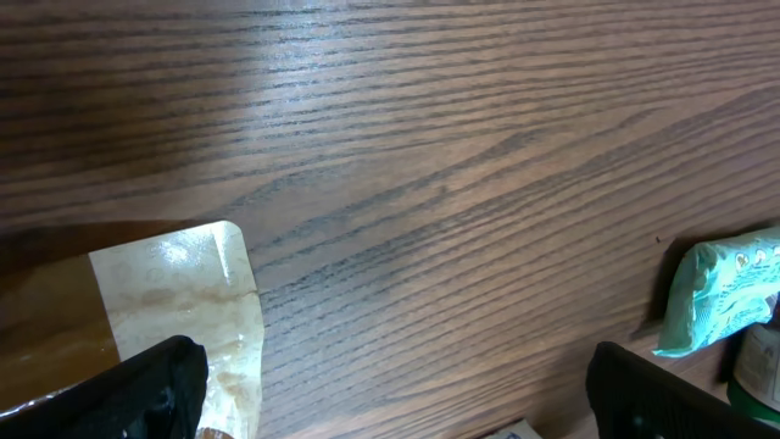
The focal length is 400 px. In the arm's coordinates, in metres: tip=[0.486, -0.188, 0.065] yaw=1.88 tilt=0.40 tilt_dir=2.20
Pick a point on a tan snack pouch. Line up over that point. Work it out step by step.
Tan snack pouch: at (183, 293)
Where the gripper would land: (322, 251)
Error right in the image: about -0.049 m
Error up in the image: about -0.003 m
Image right, in the arm's axes = (cos(yaw), sin(yaw)) = (cos(1.88), sin(1.88)) = (-0.304, 0.953)
Image up, in the arm's axes = (-sin(yaw), cos(yaw)) = (-0.953, -0.304)
Move = error right * image right + error up * image up = -0.049 * (-0.304, 0.953) + (-0.003) * (-0.953, -0.304) = (0.018, -0.046) m
Target = tip + move = (0.486, -0.188) + (0.018, -0.046) = (0.504, -0.234) m
Distance to move = sqrt(0.018^2 + (-0.046)^2) = 0.049 m
Already lined up (within 0.02 m)? 0.049 >= 0.02, so no
